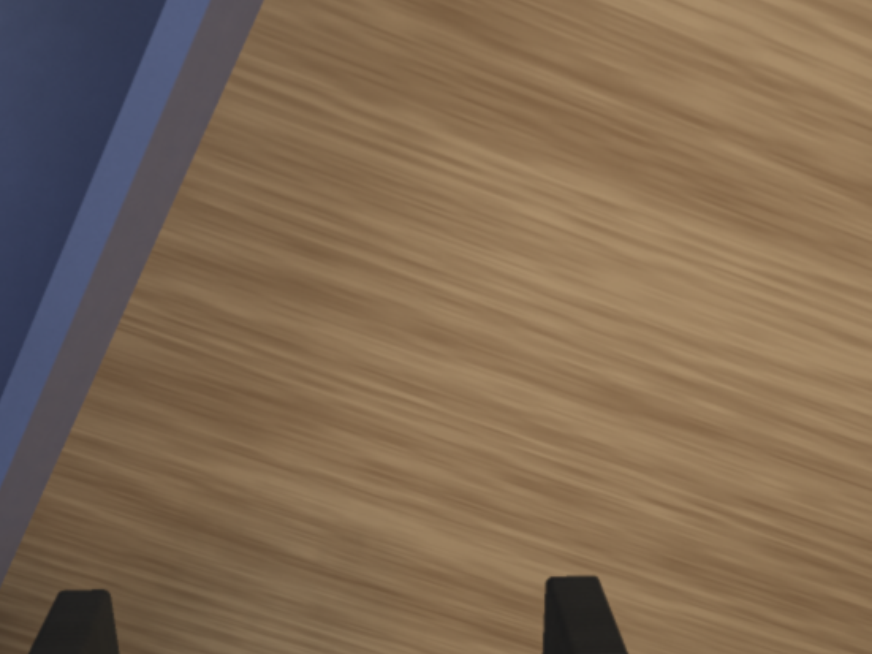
- How much lateral travel brings the tool tip in line with the surface at (323, 353), in cm?
= left: 0.4
- Report fingertip-to-surface at (367, 469) range. Answer in cm. Number only.
= 8.5
- In the direction the fingers point, how far is the surface at (315, 119) ahead of the jaws, in cm? Number only.
= 8.6
- How far must the jaws travel forward to reach the level of the surface at (323, 353), in cm? Number only.
= 8.5
- To get the surface at (315, 119) straight ahead of the gripper, up or down in its camera view?
= up
- How big is the sideways gap from the hand to the surface at (315, 119), and which way, in cm?
= left: 0.5
